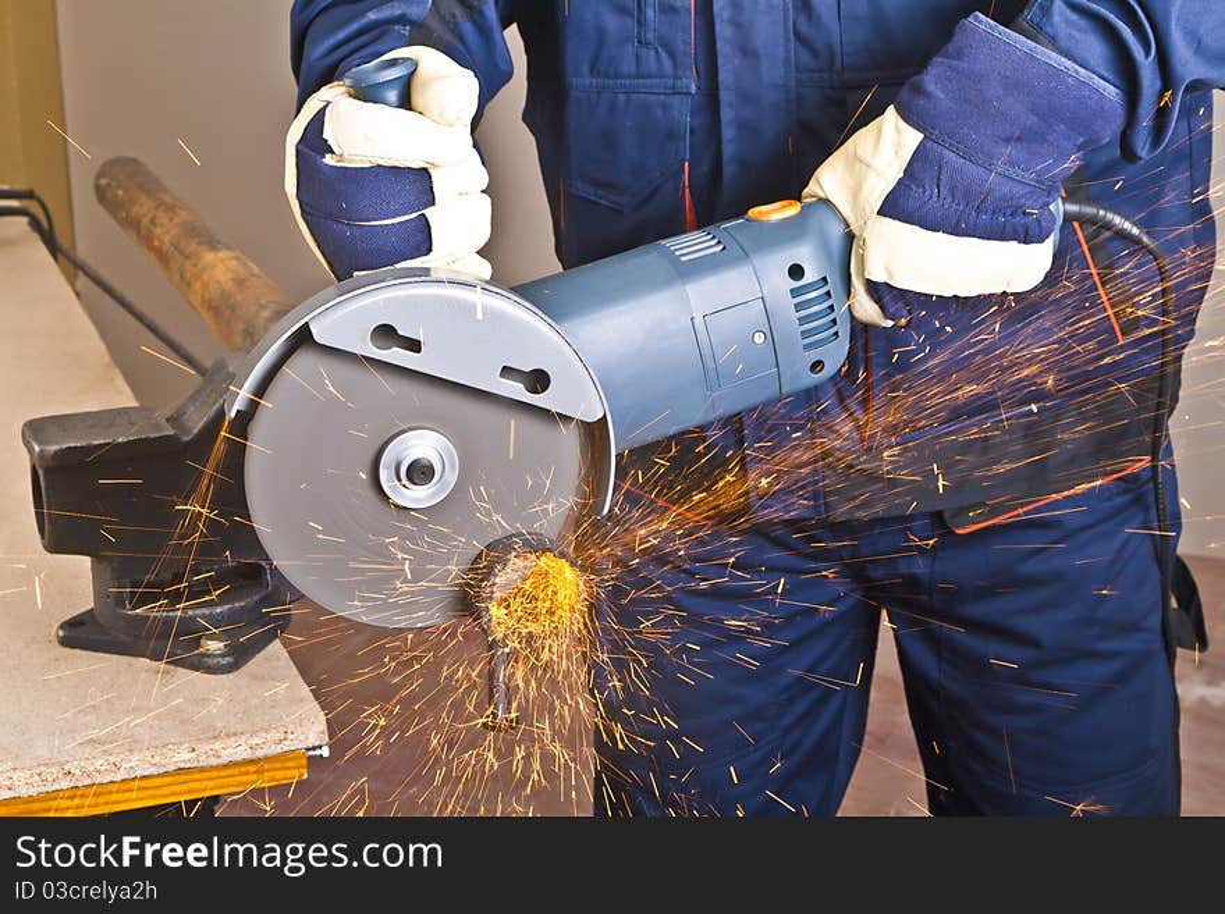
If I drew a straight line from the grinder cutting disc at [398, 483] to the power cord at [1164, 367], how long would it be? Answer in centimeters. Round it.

65cm

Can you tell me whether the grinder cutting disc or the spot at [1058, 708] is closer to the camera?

the grinder cutting disc

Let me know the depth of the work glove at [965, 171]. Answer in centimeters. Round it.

144cm

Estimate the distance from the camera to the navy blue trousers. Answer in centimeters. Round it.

168cm

